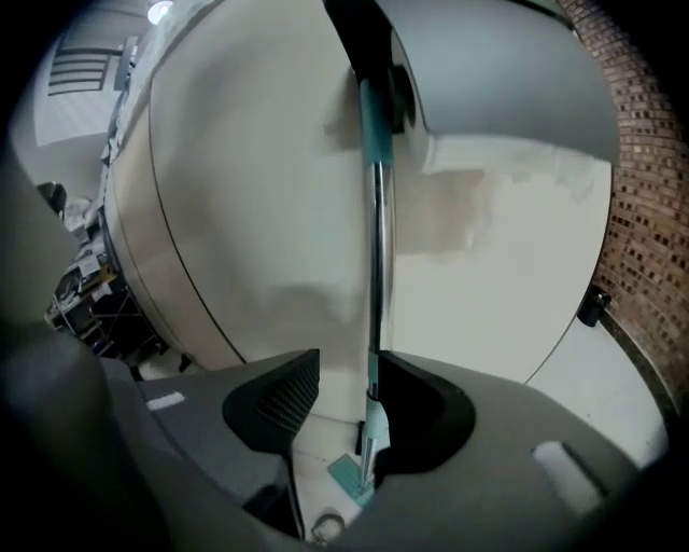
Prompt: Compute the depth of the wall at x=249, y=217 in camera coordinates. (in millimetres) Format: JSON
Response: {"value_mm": 217}

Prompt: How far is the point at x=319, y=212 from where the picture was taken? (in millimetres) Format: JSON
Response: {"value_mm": 193}

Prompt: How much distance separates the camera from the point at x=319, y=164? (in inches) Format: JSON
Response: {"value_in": 6.5}

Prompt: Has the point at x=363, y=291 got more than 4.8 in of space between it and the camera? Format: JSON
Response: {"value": true}

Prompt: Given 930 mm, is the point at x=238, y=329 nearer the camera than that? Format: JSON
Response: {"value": true}

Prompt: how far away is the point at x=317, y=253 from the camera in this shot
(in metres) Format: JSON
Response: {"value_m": 0.222}

